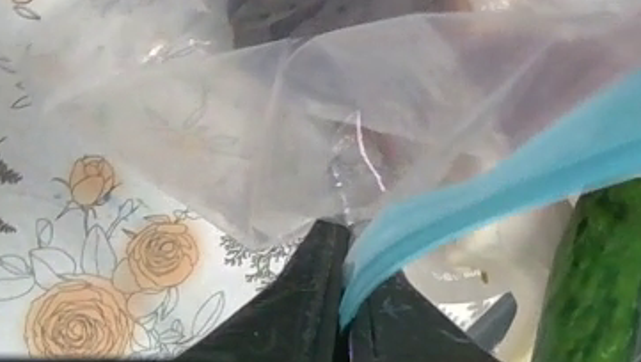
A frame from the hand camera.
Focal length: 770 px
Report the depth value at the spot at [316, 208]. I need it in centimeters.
30.4 centimeters
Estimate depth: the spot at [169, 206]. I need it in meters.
0.302 meters
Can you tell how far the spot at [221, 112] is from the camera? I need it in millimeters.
298 millimeters
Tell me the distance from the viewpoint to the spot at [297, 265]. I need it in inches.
4.5 inches
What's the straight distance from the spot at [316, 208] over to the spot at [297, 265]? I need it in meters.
0.189 meters
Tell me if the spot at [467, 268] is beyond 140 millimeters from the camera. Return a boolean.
true
